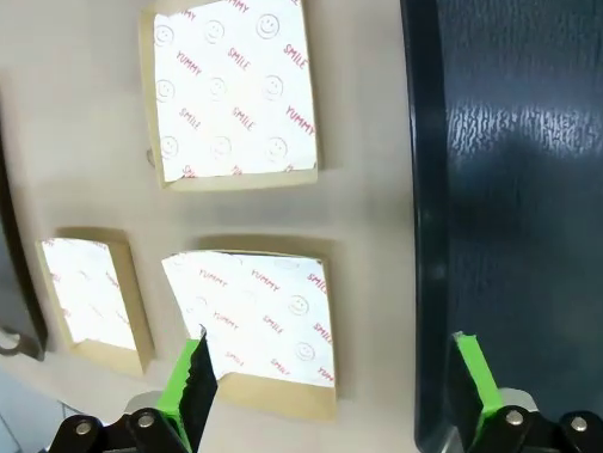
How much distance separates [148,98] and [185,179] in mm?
71

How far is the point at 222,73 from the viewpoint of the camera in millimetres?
302

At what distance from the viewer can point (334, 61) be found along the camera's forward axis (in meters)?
0.270

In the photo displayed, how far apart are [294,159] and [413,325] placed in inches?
5.80

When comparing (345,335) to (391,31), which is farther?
(345,335)

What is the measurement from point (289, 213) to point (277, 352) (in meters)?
0.118

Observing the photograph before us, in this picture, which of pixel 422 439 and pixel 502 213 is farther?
pixel 422 439

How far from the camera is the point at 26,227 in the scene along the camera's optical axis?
18.12 inches

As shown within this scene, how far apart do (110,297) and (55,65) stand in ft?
0.791

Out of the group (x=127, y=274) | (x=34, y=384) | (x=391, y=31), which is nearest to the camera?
(x=391, y=31)

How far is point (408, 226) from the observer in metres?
0.284

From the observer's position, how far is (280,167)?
307mm

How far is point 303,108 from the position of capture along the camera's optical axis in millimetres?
286

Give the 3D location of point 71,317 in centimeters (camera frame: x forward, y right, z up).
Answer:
(44.8, -26.8, -10.4)

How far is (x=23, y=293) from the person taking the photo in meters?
0.479

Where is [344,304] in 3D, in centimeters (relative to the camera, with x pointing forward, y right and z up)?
(32.0, 3.2, -5.8)

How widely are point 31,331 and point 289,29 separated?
0.534 metres

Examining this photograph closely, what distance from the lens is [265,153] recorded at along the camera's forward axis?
308 millimetres

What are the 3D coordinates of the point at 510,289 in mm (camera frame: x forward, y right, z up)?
(262, 138, -42)

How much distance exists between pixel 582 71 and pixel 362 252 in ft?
0.625

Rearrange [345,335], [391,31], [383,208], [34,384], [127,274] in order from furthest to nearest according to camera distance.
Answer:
1. [34,384]
2. [127,274]
3. [345,335]
4. [383,208]
5. [391,31]

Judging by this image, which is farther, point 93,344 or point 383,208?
point 93,344

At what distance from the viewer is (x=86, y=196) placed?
0.395 m
